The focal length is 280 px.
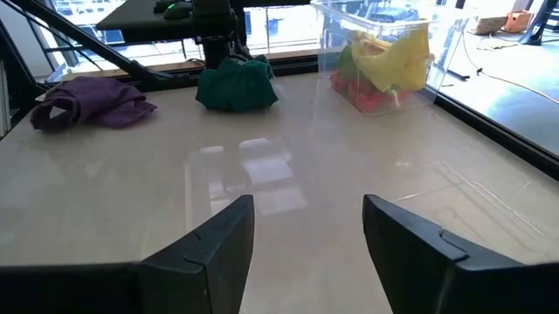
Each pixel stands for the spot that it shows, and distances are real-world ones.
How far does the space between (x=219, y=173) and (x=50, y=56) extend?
3333mm

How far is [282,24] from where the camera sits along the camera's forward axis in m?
2.797

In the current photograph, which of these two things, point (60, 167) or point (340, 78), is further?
point (340, 78)

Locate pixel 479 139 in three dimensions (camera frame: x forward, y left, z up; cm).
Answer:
(42.5, -29.1, 2.9)

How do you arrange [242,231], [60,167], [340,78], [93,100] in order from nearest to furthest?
[242,231] → [60,167] → [93,100] → [340,78]

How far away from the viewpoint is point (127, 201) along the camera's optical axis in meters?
0.323

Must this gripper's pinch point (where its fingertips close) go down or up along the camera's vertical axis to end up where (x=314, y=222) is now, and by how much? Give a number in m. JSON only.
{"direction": "down", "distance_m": 0.048}

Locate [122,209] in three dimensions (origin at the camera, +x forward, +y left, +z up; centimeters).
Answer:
(31.2, 17.9, -5.5)

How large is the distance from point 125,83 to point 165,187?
1.108 feet

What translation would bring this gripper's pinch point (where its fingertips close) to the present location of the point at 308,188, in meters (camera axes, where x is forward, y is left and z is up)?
(0.231, -0.017, -0.017)

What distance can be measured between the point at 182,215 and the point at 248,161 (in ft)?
0.370

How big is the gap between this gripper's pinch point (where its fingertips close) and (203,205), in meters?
0.234

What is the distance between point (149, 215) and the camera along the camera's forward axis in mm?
306

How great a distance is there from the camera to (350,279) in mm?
247

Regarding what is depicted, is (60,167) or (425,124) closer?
(60,167)

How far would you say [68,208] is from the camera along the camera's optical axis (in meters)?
0.313

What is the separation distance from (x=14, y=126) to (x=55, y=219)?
28.3 cm

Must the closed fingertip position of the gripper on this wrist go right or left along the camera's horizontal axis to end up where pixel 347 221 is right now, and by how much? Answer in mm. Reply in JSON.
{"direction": "right", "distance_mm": 54}

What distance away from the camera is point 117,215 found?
30.5cm

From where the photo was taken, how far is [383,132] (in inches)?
17.40

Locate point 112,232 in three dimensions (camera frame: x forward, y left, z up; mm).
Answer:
(287, 176, -74)

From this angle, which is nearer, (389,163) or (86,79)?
(389,163)

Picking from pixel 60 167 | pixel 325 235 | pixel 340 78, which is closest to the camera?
pixel 325 235

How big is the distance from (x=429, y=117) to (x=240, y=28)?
1.512ft

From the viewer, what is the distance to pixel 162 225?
0.967 feet

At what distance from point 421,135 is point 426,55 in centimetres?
12.7

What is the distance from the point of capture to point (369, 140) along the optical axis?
16.67 inches
